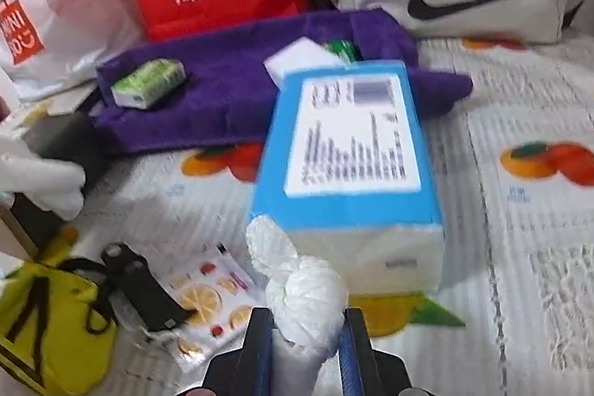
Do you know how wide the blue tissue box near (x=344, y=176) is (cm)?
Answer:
~8.6 centimeters
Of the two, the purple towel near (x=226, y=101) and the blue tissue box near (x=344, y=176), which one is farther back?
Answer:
The purple towel
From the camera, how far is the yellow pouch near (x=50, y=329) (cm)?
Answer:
~18.4 centimeters
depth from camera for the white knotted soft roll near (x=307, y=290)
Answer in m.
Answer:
~0.112 meters
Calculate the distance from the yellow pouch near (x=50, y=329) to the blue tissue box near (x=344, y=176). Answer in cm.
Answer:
~17.6 centimeters
